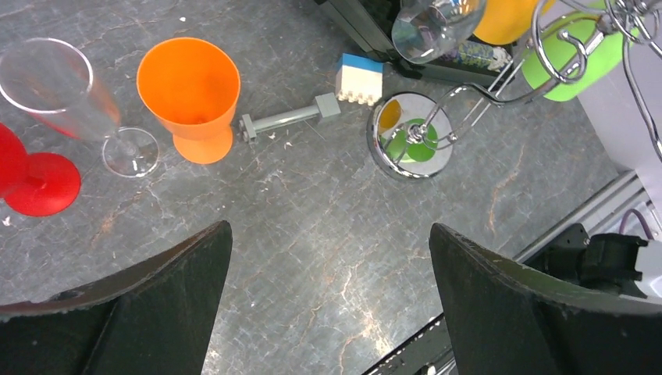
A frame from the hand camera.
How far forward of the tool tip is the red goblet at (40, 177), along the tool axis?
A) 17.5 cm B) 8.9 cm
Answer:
A) 17.5 cm
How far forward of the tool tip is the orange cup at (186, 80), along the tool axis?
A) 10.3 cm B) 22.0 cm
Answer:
B) 22.0 cm
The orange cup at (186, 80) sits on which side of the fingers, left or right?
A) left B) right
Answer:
A) left
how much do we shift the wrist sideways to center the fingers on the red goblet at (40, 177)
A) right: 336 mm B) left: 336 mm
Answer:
B) left: 336 mm
